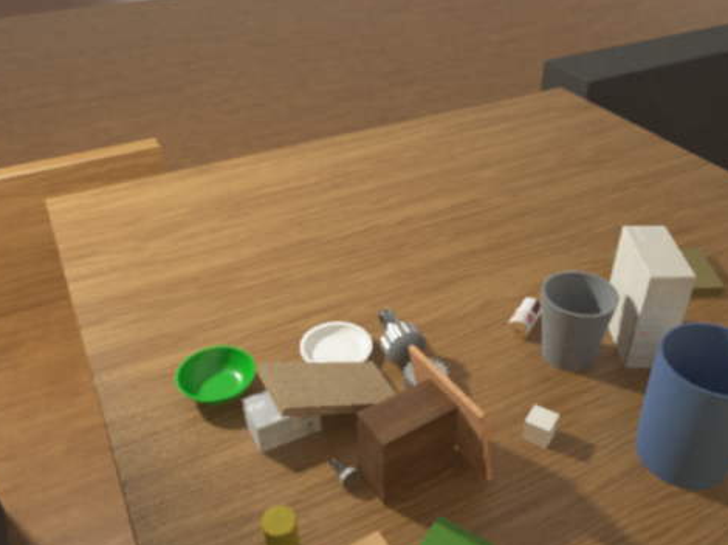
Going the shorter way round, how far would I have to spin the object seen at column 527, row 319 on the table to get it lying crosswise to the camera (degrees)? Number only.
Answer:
60
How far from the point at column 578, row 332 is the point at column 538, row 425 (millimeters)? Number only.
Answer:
114
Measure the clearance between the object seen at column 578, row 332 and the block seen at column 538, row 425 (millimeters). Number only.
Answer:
86
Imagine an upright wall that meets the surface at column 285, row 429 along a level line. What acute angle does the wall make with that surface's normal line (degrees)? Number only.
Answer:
90
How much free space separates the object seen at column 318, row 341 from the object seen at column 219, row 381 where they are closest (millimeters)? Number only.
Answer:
55
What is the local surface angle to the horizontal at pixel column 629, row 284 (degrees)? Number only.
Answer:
90
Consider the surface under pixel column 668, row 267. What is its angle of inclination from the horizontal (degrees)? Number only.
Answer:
0
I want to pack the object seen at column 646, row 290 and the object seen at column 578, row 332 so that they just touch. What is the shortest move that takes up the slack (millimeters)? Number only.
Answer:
18
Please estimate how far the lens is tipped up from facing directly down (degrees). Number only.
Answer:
54
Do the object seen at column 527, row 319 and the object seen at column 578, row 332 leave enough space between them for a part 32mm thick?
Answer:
No.
